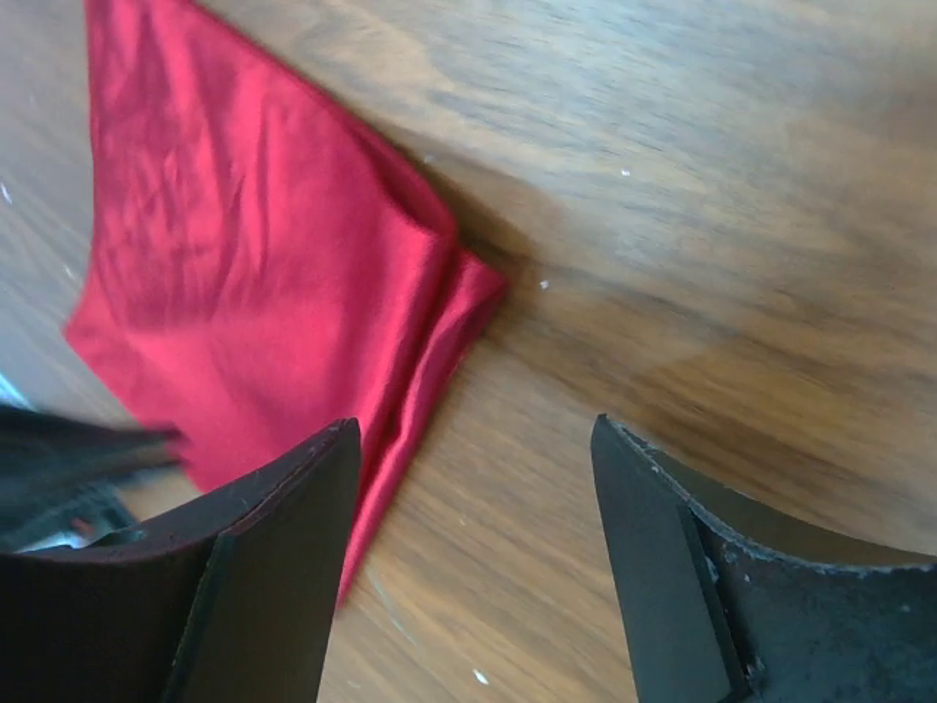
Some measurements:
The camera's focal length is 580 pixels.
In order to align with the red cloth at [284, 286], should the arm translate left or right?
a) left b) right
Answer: a)
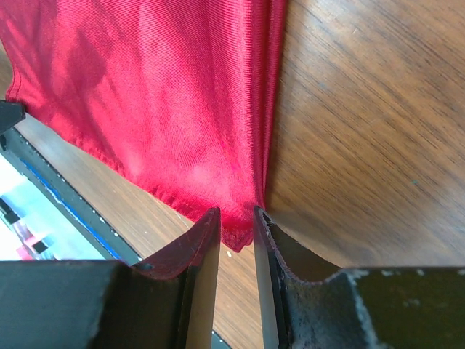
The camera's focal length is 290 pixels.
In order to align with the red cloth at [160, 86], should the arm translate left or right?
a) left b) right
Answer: a)
